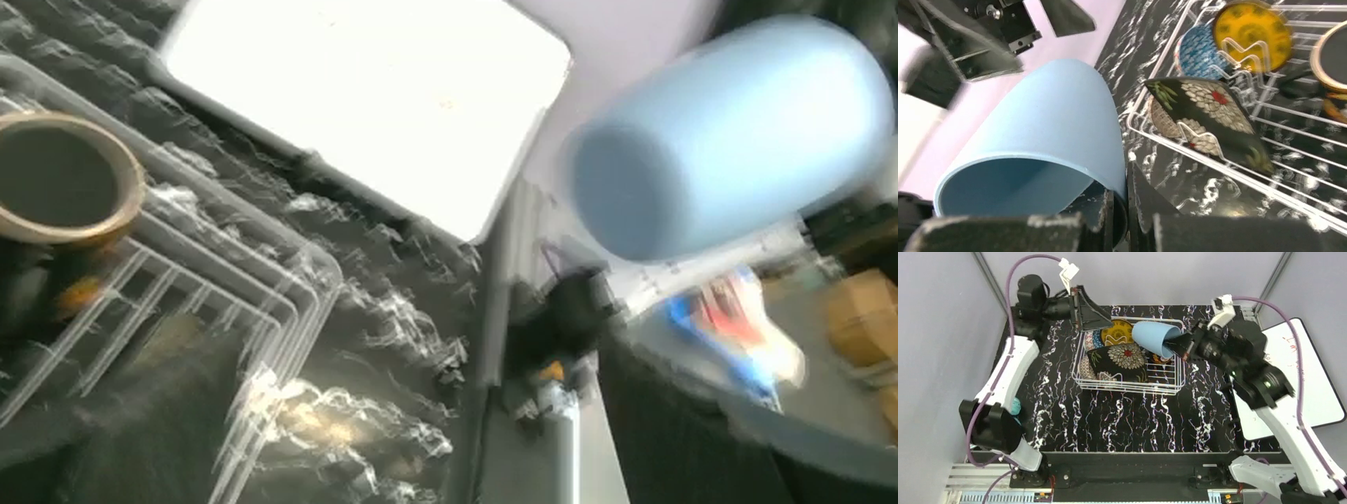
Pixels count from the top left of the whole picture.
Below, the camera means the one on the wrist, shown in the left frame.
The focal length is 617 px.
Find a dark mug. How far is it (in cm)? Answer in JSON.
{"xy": [48, 178], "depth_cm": 39.4}
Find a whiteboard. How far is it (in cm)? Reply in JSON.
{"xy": [363, 81], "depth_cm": 71.1}
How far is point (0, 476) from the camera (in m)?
0.064
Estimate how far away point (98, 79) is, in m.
0.619
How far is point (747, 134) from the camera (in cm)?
19.9
